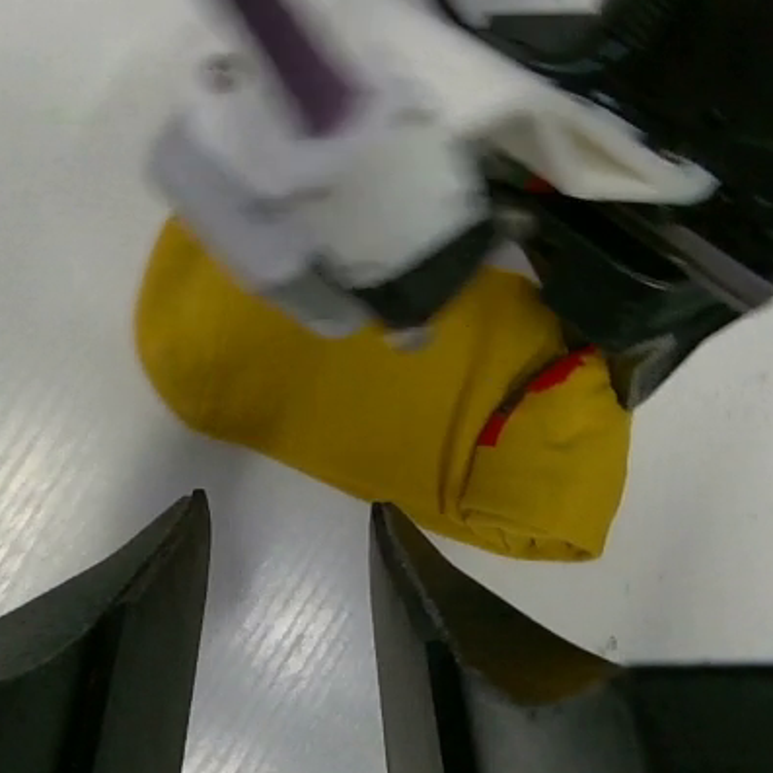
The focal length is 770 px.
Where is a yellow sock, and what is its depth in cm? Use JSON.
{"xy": [491, 431], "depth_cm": 23.6}
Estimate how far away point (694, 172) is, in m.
0.123
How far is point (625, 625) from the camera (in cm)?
26.0
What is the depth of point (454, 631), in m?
0.084
